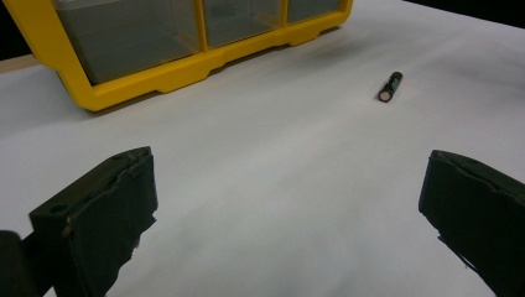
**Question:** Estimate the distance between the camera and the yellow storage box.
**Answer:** From the look of it, the yellow storage box is 234 millimeters from the camera.

